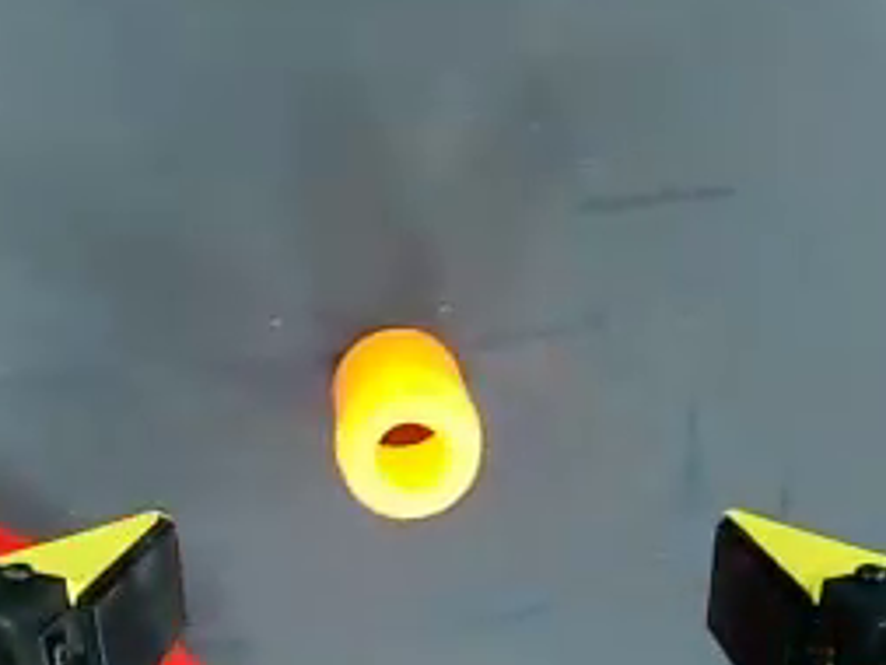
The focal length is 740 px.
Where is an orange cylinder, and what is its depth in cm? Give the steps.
Position in the image: (418, 397)
Opposite edges: (337, 425), (481, 425)
Apparent size = 481 - 337 = 144 px
True size: about 2.8 cm
Depth = focal length * true size / apparent size = 740 * 2.8 / 144 = 14.4 cm
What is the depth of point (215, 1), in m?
0.177
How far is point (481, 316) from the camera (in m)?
0.193
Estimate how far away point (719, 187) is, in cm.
20.1
